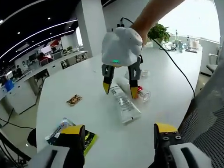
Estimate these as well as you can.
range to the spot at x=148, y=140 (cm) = 17.2
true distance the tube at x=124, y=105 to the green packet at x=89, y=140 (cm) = 14.6
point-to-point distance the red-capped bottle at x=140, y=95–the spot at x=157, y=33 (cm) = 99.3
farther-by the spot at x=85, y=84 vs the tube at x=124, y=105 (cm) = 22.7
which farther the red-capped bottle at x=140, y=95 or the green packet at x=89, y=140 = red-capped bottle
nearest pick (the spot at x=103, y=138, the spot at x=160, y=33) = spot at x=103, y=138
